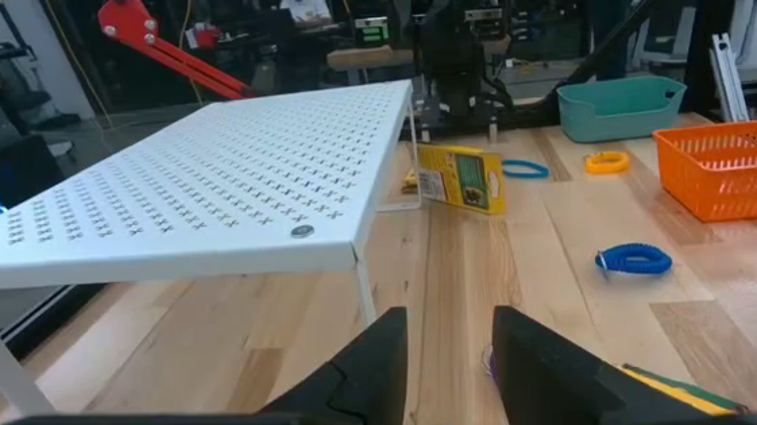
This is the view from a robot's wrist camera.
Query: Which side of centre would the orange basket at x=754, y=169 appear on in a copy of this photo wrongly mirrored left-to-right once, left or right?
A: right
B: left
Result: B
Query: From which side should air be blown at the orange basket at x=754, y=169 to move it toward the photo's middle, right or left?
A: right
B: left
Result: A
